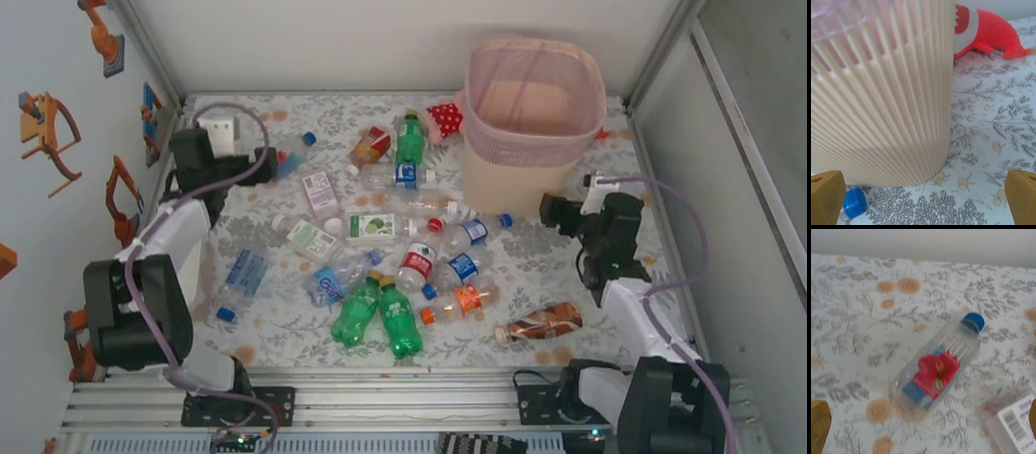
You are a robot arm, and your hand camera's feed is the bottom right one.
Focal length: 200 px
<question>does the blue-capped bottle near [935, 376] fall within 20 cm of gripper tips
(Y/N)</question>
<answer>Y</answer>
